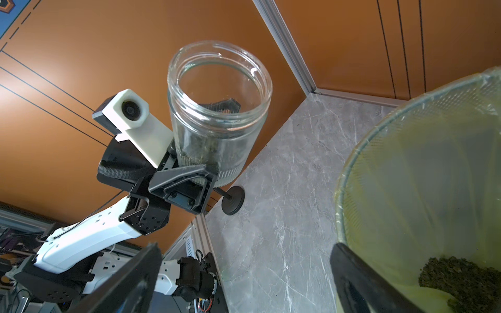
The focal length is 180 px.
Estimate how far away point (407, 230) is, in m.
0.253
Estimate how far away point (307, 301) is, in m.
0.388
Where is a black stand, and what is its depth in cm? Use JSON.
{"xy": [232, 202], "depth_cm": 70.2}
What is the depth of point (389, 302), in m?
0.060
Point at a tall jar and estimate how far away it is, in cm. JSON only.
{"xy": [220, 80], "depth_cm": 14.0}
